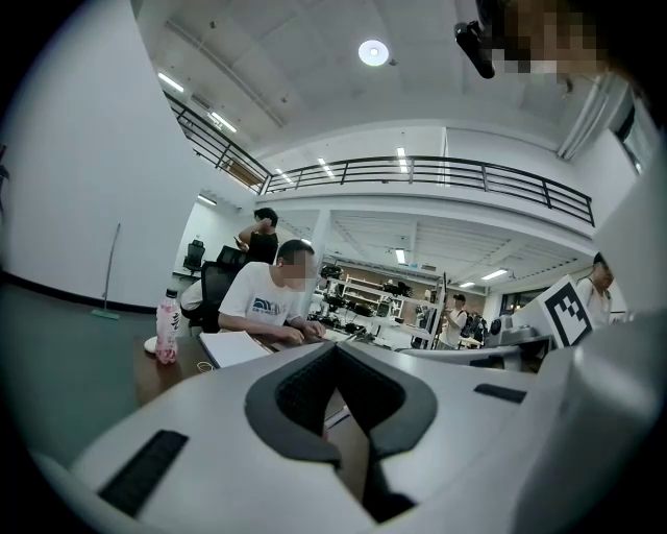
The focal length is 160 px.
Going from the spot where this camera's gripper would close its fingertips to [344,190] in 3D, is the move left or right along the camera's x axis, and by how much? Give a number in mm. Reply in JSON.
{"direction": "right", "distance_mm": 179}

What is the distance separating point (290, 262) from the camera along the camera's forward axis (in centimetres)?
82.0

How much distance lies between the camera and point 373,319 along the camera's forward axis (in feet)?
7.460

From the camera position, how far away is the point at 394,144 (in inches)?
131.04

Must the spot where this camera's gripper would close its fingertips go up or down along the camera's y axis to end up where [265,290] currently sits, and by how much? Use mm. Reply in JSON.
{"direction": "down", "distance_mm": 80}

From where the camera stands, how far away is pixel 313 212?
9.961 feet

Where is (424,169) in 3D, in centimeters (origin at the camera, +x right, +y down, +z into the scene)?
(161.0, -172.3, 230.3)

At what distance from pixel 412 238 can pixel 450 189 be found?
4.324 ft

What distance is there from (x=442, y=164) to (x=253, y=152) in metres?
5.531

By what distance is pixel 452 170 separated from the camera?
2.075 metres

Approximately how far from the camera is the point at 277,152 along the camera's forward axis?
4112 mm

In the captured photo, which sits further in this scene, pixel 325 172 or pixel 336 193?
pixel 325 172

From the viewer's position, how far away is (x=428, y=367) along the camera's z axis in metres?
0.067

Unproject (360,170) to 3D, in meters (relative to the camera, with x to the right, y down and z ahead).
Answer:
(0.523, -1.915, 2.829)

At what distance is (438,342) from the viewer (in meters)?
2.144

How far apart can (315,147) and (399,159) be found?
277.9 cm

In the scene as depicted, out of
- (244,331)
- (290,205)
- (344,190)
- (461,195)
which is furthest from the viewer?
(290,205)

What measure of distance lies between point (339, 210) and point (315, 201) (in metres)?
0.585

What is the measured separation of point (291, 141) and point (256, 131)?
129.4 cm

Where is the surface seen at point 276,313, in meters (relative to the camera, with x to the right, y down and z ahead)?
(-0.340, 0.280, 0.886)

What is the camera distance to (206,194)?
10.183 feet

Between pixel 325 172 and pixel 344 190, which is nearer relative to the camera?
pixel 344 190

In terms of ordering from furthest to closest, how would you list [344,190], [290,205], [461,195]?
[290,205], [344,190], [461,195]

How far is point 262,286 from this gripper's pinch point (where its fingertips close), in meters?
0.816

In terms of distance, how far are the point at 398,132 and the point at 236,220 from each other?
492.4cm

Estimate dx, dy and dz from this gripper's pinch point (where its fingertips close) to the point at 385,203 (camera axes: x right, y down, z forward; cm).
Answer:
(78.8, -102.7, 217.3)
